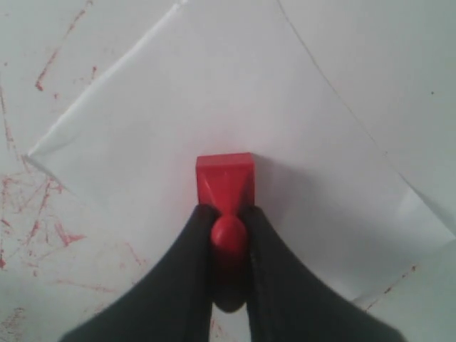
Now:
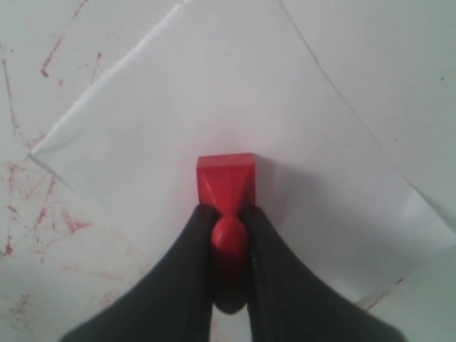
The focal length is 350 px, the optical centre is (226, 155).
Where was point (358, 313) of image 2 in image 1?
on the gripper
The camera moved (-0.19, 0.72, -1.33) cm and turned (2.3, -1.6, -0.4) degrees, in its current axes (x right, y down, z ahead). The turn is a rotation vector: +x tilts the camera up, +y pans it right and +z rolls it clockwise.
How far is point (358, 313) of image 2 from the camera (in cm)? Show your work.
In image 1: it moves with the camera, so can't triangulate
Depth ≈ 6.5 cm
